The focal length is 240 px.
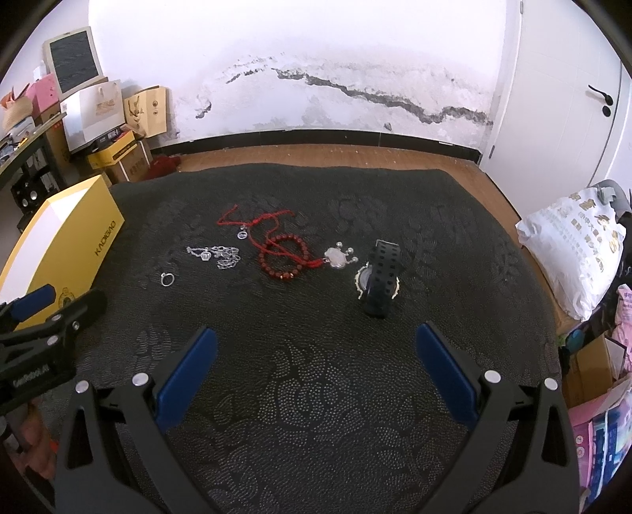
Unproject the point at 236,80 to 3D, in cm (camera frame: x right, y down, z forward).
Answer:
(-49.0, -108.0, 111.7)

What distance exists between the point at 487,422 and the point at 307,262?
9.58 inches

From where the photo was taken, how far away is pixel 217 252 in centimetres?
29.3

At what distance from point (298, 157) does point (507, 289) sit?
52.27 inches

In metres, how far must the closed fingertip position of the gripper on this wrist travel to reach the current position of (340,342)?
0.104

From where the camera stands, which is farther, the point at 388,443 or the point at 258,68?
the point at 258,68

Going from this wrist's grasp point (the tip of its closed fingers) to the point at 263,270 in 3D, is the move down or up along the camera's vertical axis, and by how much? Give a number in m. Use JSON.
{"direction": "up", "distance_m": 0.024}

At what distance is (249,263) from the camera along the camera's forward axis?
0.282 metres

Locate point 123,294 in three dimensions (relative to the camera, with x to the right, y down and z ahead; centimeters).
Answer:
(-26.2, 4.8, 24.7)

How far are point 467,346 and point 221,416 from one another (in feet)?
0.834

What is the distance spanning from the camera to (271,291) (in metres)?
0.259

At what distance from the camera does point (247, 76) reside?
3.630ft

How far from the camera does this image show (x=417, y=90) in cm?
114.4

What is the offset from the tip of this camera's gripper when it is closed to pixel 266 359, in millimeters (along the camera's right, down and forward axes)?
(-49, 57, 81)

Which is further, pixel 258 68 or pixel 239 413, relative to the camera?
pixel 258 68

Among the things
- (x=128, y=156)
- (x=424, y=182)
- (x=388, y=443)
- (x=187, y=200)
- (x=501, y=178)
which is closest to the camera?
(x=388, y=443)

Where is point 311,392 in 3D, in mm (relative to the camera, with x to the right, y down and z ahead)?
(-6, 117, 191)

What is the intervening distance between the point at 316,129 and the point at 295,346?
149.5 cm

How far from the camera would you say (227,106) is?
1.252 m

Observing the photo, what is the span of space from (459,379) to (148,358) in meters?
0.274

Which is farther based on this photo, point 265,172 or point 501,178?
point 501,178

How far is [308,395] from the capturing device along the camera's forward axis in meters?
0.189

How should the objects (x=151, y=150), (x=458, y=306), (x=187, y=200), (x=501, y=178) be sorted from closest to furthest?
(x=458, y=306), (x=187, y=200), (x=501, y=178), (x=151, y=150)

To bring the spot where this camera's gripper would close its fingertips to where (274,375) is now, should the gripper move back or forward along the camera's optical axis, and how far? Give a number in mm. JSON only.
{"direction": "forward", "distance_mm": 71}

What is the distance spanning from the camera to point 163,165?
124.0cm

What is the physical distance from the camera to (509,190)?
1.132m

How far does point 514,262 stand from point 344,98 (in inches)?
54.04
